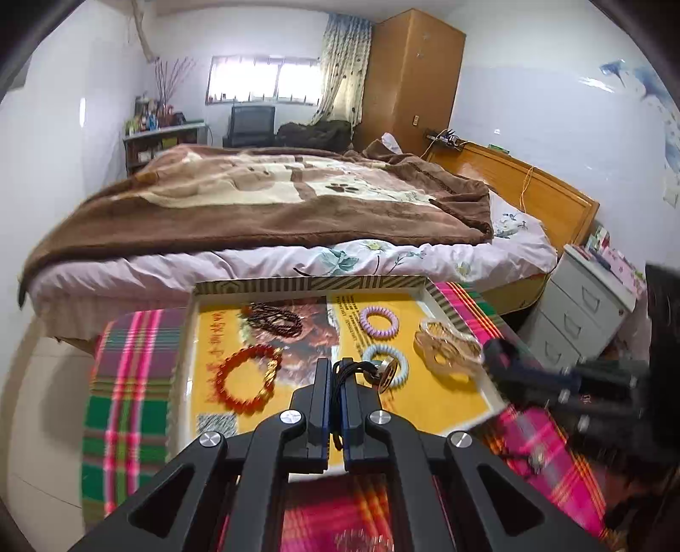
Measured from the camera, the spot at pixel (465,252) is 713mm away.
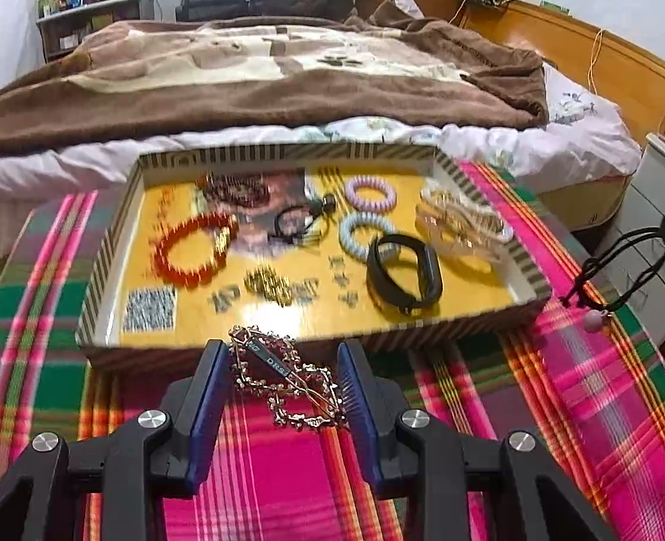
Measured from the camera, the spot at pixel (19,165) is 392mm away.
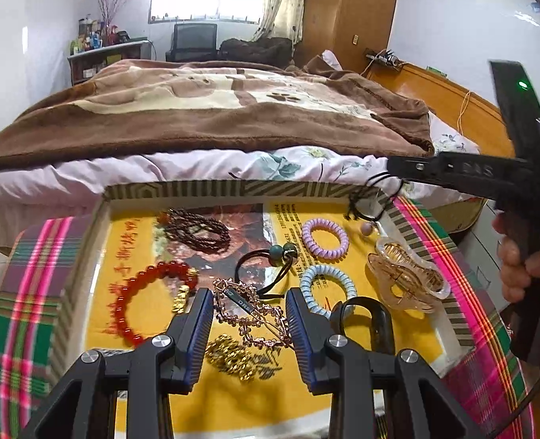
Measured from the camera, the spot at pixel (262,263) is 211mm away.
